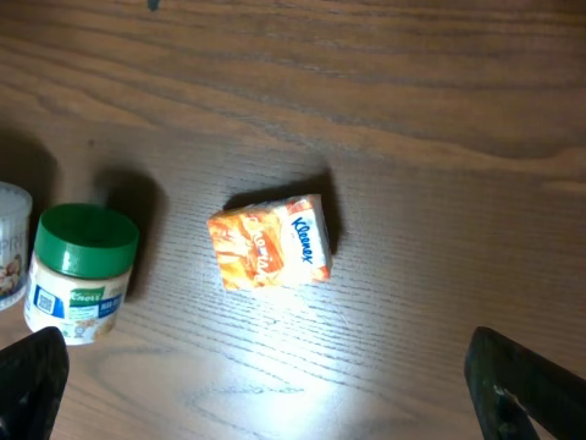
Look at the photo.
> From the camera's view, which side of the orange packet at pixel [269, 236] should I push, left or right, to slide it away from the green-lidded jar?
(1) left
(2) right
(1)
> If the gripper drifted off the green-lidded jar and ended up over the orange packet at pixel [269, 236], which way did it drift, left or right?
(1) left
(2) right
(2)
